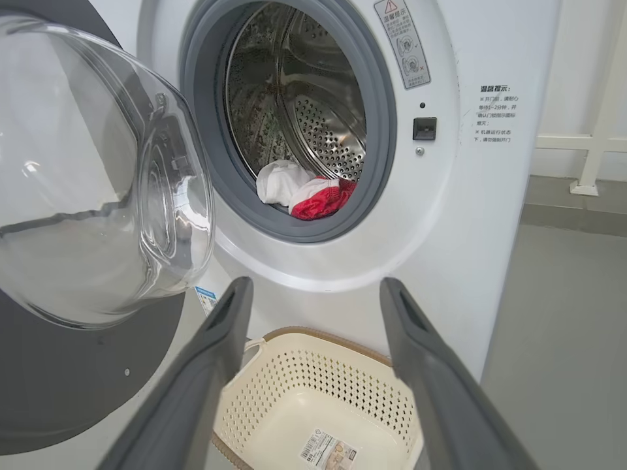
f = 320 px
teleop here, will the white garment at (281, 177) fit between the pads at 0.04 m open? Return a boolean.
False
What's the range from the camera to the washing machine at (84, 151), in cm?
About 27.2 cm
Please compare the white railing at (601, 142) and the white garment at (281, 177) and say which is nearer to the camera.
The white garment
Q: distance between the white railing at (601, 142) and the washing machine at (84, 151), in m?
About 1.295 m
